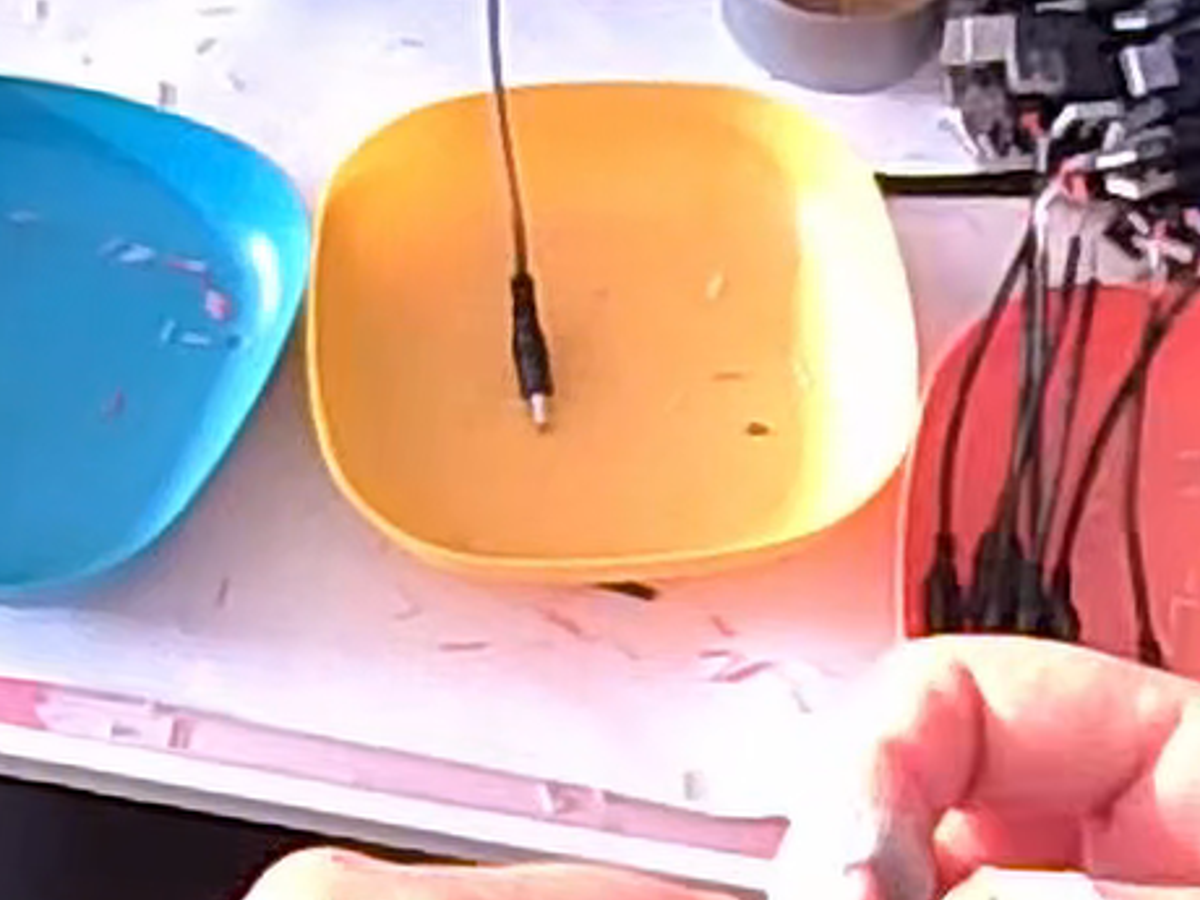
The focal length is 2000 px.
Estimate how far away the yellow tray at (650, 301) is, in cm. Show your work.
Opposite edges: (304, 332), (918, 332)
Physical size ≈ 15.1 cm
Size in the image = 918 - 304 = 614 px
Depth = focal length · physical size / size in the image = 2000 · 15.1 / 614 = 49.2 cm
